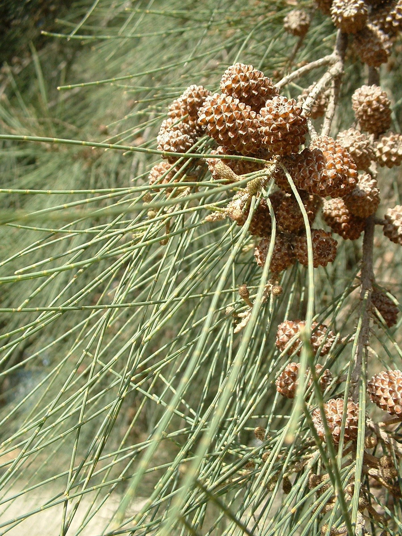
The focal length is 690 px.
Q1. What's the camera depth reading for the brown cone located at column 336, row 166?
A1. 0.175 metres

